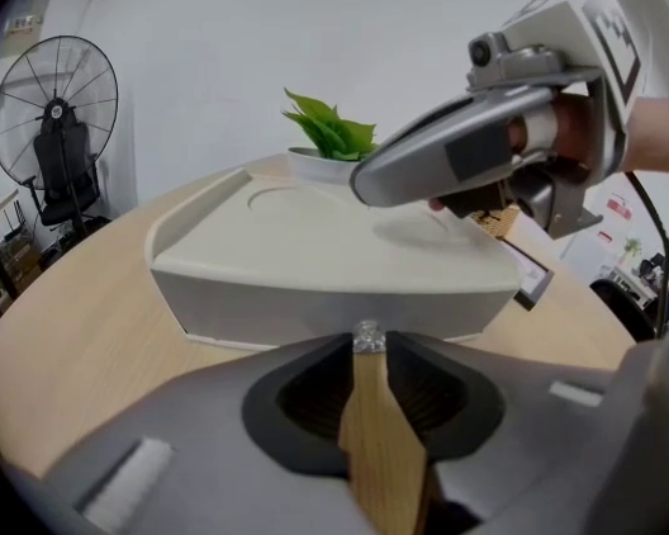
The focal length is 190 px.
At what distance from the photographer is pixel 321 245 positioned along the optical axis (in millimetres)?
112

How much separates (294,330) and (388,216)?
0.385 feet

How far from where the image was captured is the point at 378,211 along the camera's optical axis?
164 millimetres

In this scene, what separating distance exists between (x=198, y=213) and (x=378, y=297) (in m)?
0.120

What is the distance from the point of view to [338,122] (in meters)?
0.182

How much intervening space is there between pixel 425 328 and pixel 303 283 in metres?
0.092

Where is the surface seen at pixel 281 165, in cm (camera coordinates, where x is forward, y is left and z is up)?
(54.0, 17.1, 31.1)

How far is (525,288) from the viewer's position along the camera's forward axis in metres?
0.202

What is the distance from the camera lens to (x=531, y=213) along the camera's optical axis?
0.082 m

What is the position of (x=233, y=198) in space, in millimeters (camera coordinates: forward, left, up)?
(140, 81, 52)

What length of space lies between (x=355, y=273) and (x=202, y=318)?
0.094 metres

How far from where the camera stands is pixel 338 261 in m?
0.102

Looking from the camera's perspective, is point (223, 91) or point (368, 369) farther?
point (223, 91)

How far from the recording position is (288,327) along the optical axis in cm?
11.1

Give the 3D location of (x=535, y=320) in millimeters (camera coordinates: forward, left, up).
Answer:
(167, -255, -79)

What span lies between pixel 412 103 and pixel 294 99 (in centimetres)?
68.4

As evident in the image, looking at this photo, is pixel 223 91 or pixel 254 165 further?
pixel 223 91

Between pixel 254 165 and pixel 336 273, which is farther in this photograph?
pixel 254 165

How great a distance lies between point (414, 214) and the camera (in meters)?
0.171

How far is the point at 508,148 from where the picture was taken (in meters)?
0.048

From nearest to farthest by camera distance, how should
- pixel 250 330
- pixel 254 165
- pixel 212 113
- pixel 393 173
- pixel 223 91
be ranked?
pixel 393 173, pixel 250 330, pixel 254 165, pixel 223 91, pixel 212 113

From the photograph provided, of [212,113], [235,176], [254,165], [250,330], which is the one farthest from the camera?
[212,113]

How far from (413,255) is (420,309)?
0.035 m
